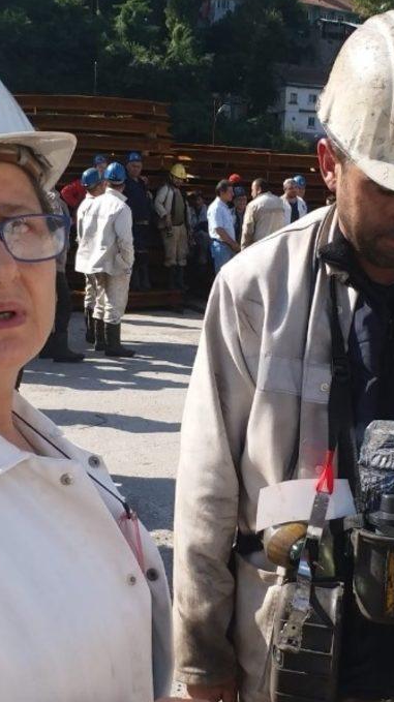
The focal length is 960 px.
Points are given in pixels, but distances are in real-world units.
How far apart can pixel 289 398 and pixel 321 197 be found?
1800cm

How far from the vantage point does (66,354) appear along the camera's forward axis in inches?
412

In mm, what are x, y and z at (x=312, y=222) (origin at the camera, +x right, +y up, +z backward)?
(265, 292, -2223)

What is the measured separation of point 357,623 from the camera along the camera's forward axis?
6.53 feet

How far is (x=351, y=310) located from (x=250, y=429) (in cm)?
34

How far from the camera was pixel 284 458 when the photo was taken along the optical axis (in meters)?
2.08

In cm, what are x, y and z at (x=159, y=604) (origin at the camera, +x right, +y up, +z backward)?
(-6, -43, -159)

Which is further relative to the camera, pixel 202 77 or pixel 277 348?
pixel 202 77

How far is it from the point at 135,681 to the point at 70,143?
867 mm

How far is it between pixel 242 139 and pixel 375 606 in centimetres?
6965

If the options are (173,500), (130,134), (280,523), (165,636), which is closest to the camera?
(165,636)

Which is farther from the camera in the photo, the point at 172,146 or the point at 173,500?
the point at 172,146

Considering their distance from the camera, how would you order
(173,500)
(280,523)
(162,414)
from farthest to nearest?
(162,414) > (173,500) > (280,523)

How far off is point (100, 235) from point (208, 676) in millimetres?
8799

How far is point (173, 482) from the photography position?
6.40 meters

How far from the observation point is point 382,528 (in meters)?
1.76

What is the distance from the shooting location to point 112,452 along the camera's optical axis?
7091mm

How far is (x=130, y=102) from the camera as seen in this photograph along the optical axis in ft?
49.5

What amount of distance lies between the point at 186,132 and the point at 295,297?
65763 millimetres

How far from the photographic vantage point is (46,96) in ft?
50.2

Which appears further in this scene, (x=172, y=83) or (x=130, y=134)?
(x=172, y=83)

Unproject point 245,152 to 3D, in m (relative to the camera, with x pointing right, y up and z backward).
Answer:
(0.92, 3.72, -18.44)

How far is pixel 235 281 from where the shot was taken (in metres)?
2.16
